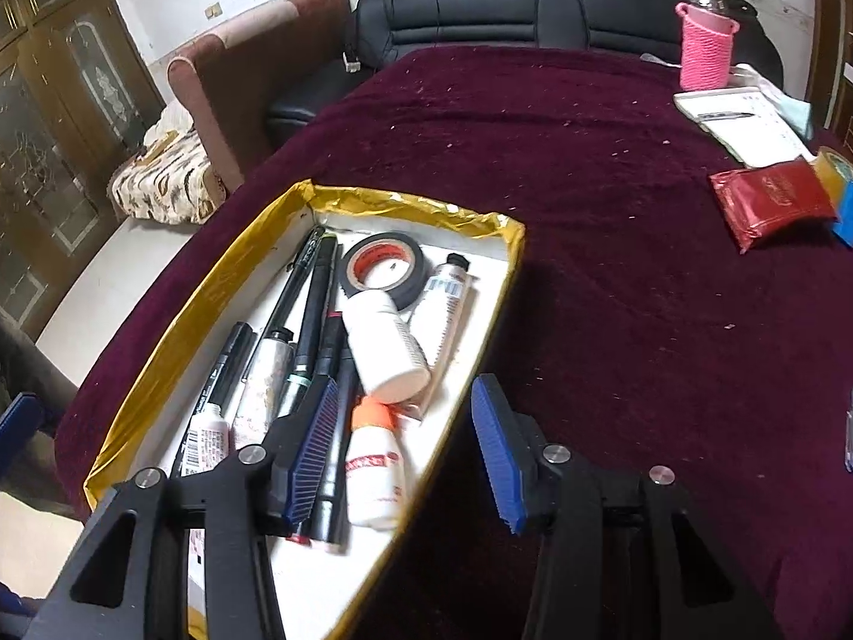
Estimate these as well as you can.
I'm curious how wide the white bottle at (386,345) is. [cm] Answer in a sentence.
A gripper closing on the white bottle at (386,345) needs an opening of about 3.3 centimetres.
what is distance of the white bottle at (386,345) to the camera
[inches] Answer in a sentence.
In this image, the depth of the white bottle at (386,345) is roughly 7.3 inches.
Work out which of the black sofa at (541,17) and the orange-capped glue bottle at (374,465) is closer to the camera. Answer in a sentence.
In the depth comparison of the black sofa at (541,17) and the orange-capped glue bottle at (374,465), the closer one is the orange-capped glue bottle.
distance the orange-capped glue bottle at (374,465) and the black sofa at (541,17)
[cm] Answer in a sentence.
The 3D distance between the orange-capped glue bottle at (374,465) and the black sofa at (541,17) comes to 146.4 centimetres.
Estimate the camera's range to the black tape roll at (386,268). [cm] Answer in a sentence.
The black tape roll at (386,268) sits 25.9 centimetres from the camera.
